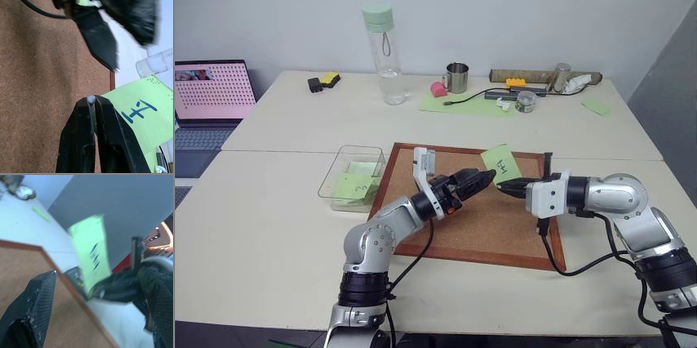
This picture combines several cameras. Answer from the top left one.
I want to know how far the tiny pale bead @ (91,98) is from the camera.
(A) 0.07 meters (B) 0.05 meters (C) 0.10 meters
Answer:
C
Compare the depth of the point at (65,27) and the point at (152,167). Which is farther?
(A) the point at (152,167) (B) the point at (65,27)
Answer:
A
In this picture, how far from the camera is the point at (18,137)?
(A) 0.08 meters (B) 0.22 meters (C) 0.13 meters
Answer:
C
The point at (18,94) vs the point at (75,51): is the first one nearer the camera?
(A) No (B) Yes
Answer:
B
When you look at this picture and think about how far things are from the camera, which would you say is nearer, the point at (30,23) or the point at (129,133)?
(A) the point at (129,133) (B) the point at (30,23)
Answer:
A
